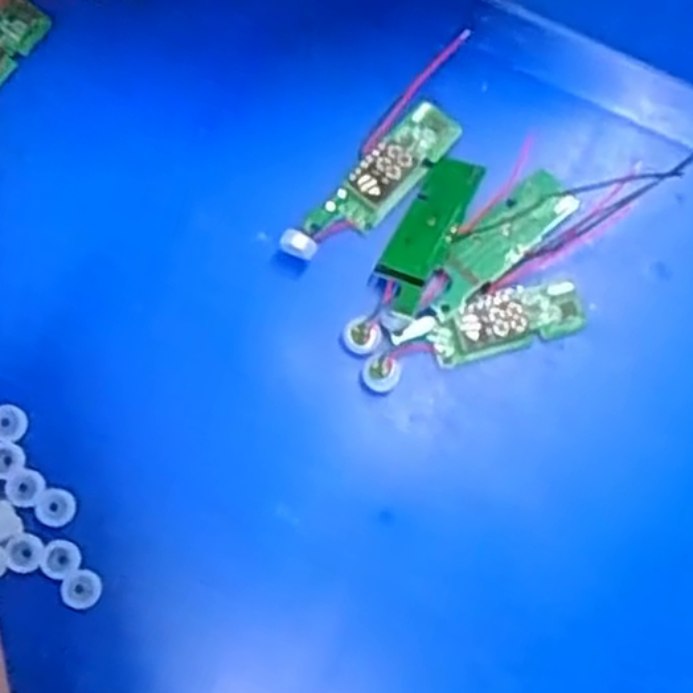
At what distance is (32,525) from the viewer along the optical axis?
0.206 metres

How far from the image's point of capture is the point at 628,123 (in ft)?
0.788

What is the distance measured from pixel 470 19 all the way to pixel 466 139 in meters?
0.031

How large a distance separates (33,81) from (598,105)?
0.435 ft

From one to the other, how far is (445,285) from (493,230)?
0.017 meters

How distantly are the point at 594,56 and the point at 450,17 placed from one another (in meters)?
0.035

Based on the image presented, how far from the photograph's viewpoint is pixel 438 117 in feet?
0.764

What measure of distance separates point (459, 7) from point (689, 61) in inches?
2.15

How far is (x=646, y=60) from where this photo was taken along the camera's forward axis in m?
0.241

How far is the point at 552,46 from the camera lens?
0.795ft

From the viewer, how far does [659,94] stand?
242mm

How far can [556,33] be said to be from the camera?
24.2 cm

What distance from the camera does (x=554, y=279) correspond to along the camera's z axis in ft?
0.739

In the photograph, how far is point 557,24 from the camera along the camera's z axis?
9.52 inches

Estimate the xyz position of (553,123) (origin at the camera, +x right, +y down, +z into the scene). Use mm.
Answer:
(49, -52, 239)

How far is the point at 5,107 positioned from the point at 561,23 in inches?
5.18

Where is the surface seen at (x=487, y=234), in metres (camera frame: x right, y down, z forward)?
(0.031, -0.025, 0.225)

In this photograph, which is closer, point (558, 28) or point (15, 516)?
point (15, 516)

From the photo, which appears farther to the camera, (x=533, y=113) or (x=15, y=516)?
(x=533, y=113)

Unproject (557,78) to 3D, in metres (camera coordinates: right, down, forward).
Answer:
(0.050, -0.064, 0.243)
